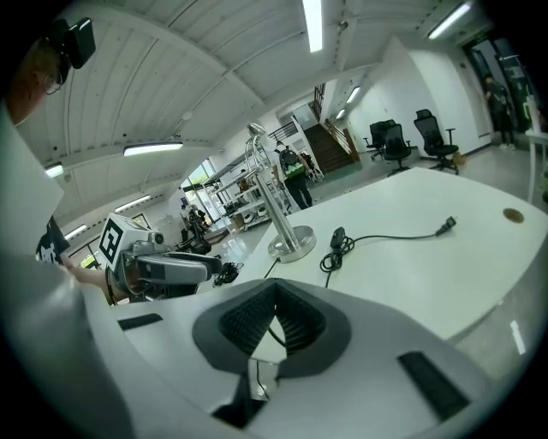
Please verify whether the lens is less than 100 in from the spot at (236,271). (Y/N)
Y
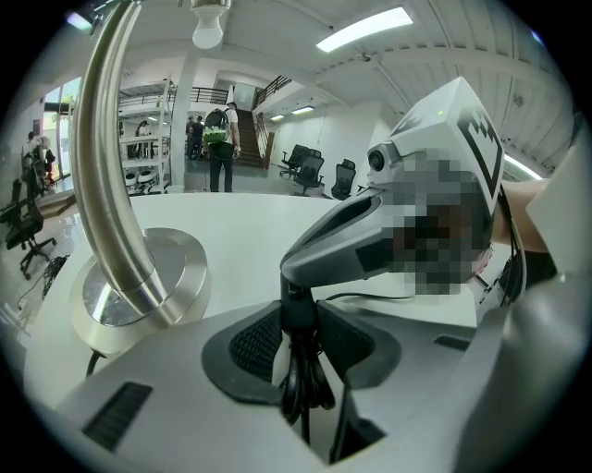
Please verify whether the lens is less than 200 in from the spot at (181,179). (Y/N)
Y
